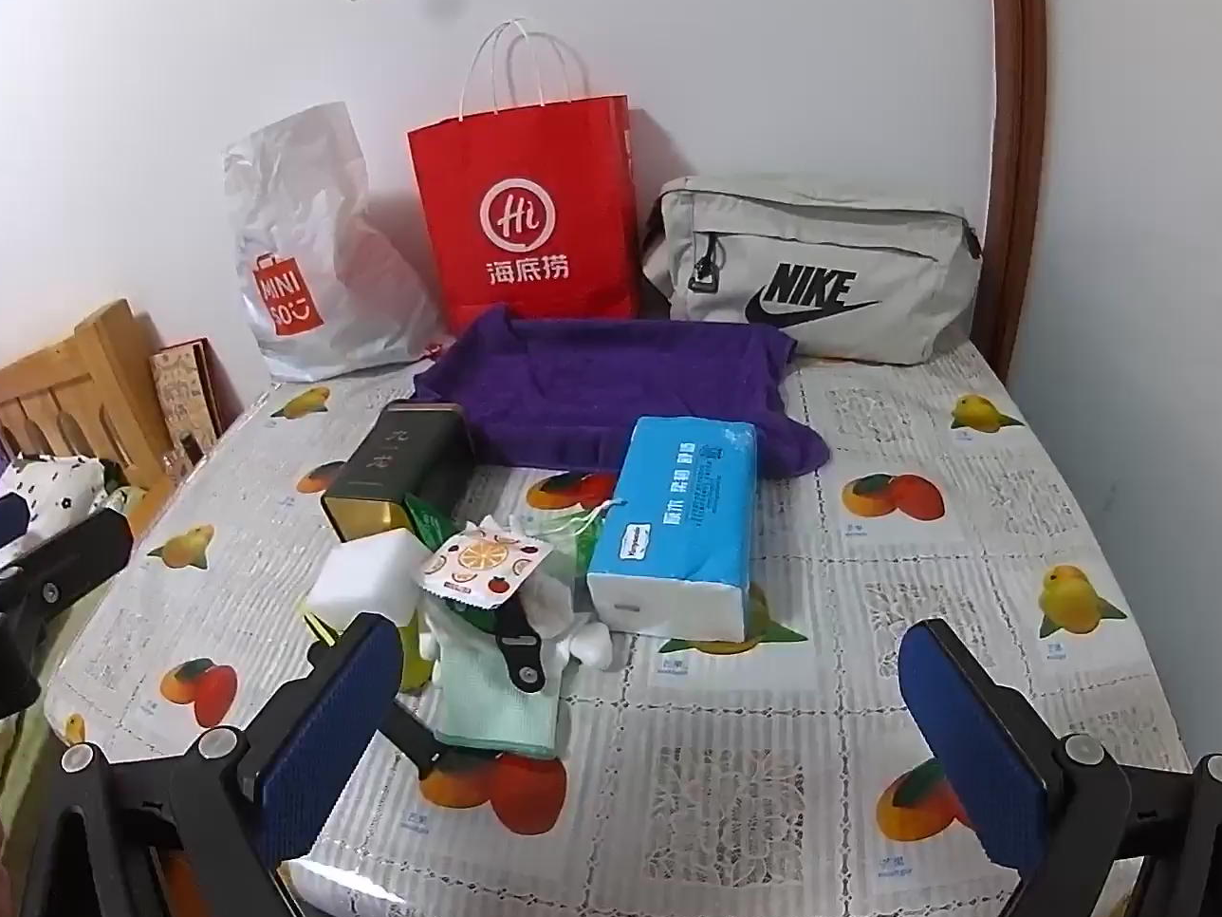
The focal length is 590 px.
If the blue tissue pack tows the white sponge block seen at column 367, row 575 behind it, which way is the pair heading in the image, left or right?
right

If the camera can't move and both are equally far away, which of the blue tissue pack or the grey Nike bag seen at column 853, row 271 would need a more wide-angle setting to fill the picture?
the grey Nike bag

Pushing the white sponge block seen at column 367, row 575 away from the blue tissue pack: left or right, camera view?
left

Compared with panning right, does panning the camera left carry more or less chance of the grey Nike bag seen at column 853, row 271 blocking the middle of the view?
less

If a hook dragged the grey Nike bag seen at column 853, row 271 horizontally until it reached the nearer side edge of the picture, would it move left or right?
right

Would the grey Nike bag seen at column 853, row 271 fit inside a box that only just holds the blue tissue pack?
no

